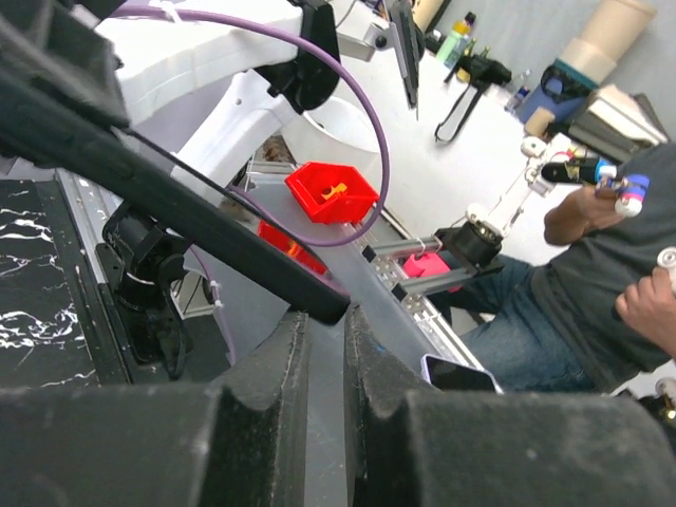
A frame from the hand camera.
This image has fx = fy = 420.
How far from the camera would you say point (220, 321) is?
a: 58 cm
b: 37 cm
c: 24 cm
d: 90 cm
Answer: a
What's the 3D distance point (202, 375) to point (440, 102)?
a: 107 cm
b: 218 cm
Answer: b
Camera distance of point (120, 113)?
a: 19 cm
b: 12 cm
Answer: b
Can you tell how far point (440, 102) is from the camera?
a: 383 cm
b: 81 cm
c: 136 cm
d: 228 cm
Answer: d
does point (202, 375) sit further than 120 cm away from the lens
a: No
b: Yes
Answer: a
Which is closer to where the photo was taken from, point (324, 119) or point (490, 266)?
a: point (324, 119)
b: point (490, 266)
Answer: b
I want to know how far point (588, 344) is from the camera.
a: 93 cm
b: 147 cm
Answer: a
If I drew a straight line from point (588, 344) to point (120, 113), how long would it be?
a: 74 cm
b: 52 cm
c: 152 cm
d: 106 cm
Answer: d
